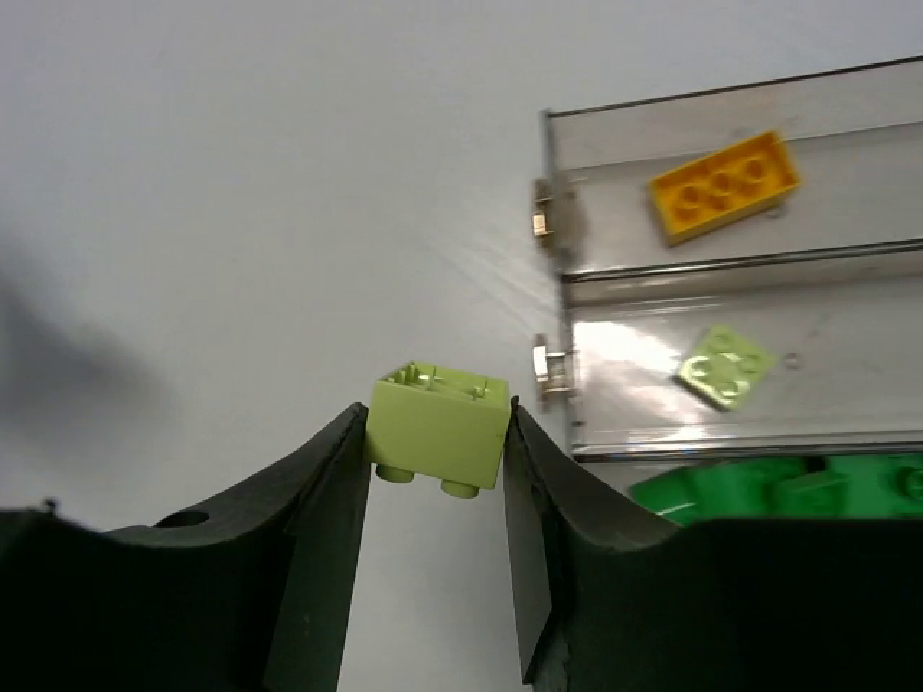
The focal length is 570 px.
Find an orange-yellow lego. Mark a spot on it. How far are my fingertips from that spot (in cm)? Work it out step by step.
Where the fingertips would meet: pixel (437, 417), depth ≈ 14.9 cm
Orange-yellow lego: pixel (744, 179), depth ≈ 27.4 cm
Ahead = object depth - fingertip depth = 27.4 - 14.9 = 12.5 cm
Right of the fingertips ≈ 14.5 cm
Down from the fingertips ≈ -10.2 cm
Distance = sqrt(ahead^2 + right^2 + down^2) = sqrt(12.5^2 + 14.5^2 + (-10.2)^2) = 21.7 cm
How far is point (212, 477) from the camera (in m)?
0.352
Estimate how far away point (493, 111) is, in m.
0.332
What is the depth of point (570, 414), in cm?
30.5
